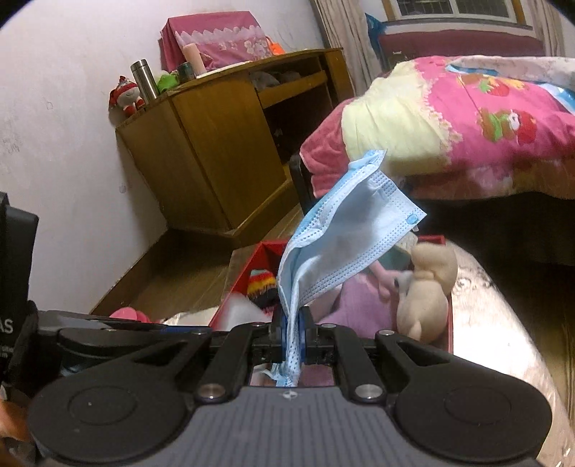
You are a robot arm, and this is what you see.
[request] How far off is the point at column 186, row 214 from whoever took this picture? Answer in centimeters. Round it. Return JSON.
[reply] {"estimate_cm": 99}
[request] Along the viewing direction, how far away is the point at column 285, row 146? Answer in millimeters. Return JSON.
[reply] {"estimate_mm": 1352}
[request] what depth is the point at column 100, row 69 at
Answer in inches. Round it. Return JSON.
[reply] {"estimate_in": 28}
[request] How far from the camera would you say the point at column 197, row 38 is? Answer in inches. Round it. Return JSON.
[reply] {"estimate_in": 37}
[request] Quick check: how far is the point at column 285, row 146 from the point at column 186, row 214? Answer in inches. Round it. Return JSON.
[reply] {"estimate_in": 26}
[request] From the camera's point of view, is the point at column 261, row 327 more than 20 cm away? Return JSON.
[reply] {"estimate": false}
